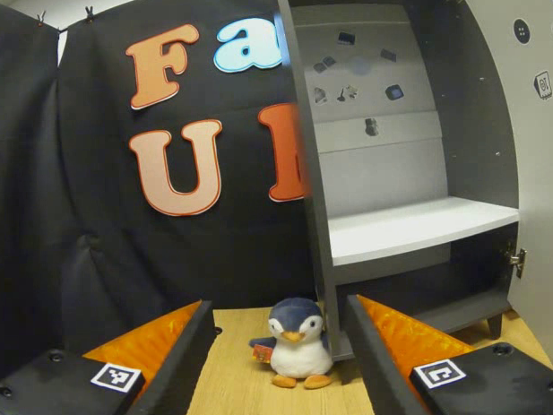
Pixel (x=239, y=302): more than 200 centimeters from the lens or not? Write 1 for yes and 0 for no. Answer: 0
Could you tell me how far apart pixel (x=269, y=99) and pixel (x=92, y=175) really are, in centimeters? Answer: roughly 67.1 centimeters
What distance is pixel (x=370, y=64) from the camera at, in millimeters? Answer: 622 millimeters.
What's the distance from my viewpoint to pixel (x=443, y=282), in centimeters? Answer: Roughly 57.6 centimeters from the viewpoint.
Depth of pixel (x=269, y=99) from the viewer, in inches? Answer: Depth: 32.7 inches.
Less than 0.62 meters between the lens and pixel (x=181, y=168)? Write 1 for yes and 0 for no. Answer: 0
